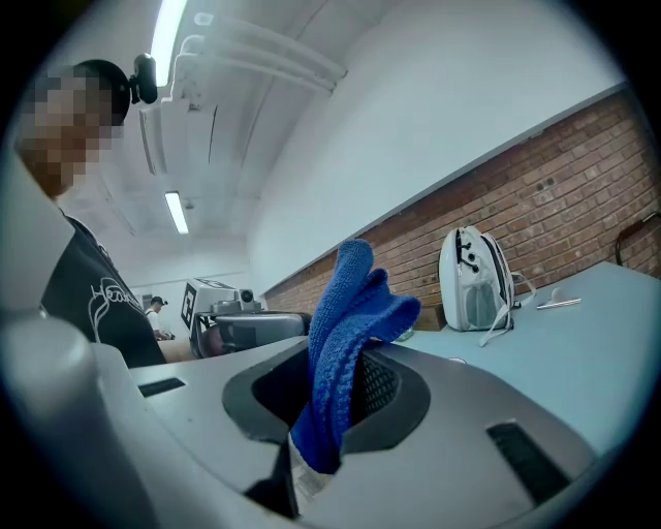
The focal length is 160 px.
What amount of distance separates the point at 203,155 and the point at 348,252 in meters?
2.65

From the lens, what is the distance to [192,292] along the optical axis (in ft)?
0.52

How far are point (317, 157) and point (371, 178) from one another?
0.69 metres

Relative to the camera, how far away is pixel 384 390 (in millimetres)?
64

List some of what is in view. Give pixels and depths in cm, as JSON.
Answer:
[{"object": "cloth", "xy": [346, 329], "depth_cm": 8.7}]

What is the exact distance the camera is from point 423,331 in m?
0.67

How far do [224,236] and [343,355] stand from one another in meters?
4.44

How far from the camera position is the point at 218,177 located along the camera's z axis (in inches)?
77.24

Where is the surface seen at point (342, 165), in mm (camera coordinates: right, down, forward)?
(93, -745, 1106)

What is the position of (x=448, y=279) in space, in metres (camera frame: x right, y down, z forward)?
(0.469, 0.071, 0.532)

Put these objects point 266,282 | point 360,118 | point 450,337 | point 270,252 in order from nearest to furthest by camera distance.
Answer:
point 450,337 → point 360,118 → point 270,252 → point 266,282

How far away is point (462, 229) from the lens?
52.9 cm

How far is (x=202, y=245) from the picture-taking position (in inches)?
125.45

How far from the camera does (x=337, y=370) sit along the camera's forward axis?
76 millimetres

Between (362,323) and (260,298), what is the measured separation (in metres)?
3.99

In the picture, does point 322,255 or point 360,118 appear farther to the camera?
point 322,255

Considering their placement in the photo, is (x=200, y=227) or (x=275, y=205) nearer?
(x=275, y=205)

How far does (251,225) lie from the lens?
10.746ft
